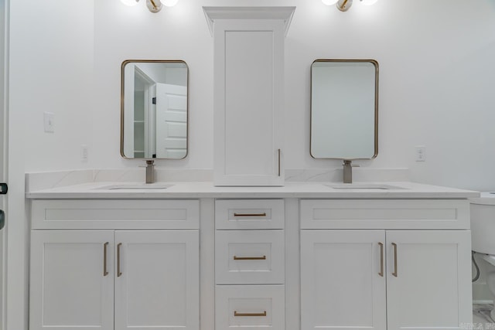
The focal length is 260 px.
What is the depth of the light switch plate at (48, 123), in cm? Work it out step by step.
Opposite edges: (49, 112), (49, 133)
True size ≈ 12.1 cm
Size in the image = 133 - 112 = 21 px
Depth = focal length · true size / size in the image = 260 · 12.1 / 21 = 149.8 cm
